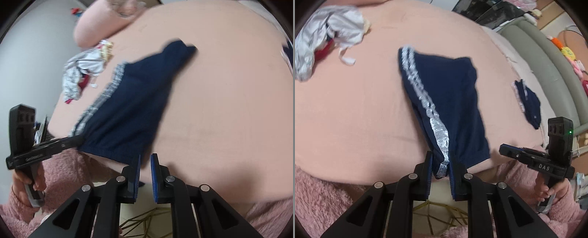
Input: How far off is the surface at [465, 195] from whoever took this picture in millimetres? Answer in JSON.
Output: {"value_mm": 60}
